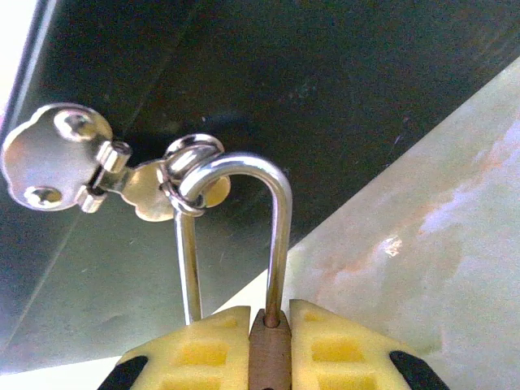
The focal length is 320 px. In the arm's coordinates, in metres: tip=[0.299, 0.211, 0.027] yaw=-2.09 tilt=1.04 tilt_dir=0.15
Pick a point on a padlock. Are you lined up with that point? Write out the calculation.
Padlock: pixel (270, 357)
Spot straight below the gripper: (268, 319)
Offset right in the image ≈ 0.014 m
Offset up in the image ≈ -0.007 m
Image right, in the arm's axes = (cos(yaw), sin(yaw)) = (cos(-2.09), sin(-2.09)) = (-0.496, -0.868)
Image up, in the arm's axes = (-sin(yaw), cos(yaw)) = (0.868, -0.496)
Move = offset right × image right + offset up × image up = 0.014 × (-0.496, -0.868) + (-0.007) × (0.868, -0.496) = (-0.013, -0.009) m
Goal = tip + move = (0.299, 0.211) + (-0.013, -0.009) = (0.286, 0.202) m
Length of the move = √((-0.013)² + (-0.009)²) = 0.016 m
Lined up (within 0.02 m)? 0.016 < 0.02, so yes
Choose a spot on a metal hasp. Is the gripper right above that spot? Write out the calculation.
Metal hasp: pixel (61, 158)
Spot straight below the gripper: (268, 319)
Offset right in the image ≈ 0.007 m (as if seen from straight overhead; perspective puts the point's pixel left of the landing spot)
Offset up in the image ≈ 0.032 m
Image right, in the arm's axes = (cos(yaw), sin(yaw)) = (cos(-2.09), sin(-2.09)) = (-0.496, -0.868)
Image up, in the arm's axes = (-sin(yaw), cos(yaw)) = (0.868, -0.496)
Move = offset right × image right + offset up × image up = 0.007 × (-0.496, -0.868) + 0.032 × (0.868, -0.496) = (0.024, -0.022) m
Goal = tip + move = (0.299, 0.211) + (0.024, -0.022) = (0.323, 0.189) m
Length of the move = √(0.024² + (-0.022)²) = 0.033 m
Lined up (within 0.02 m)? 0.033 ≥ 0.02, so no
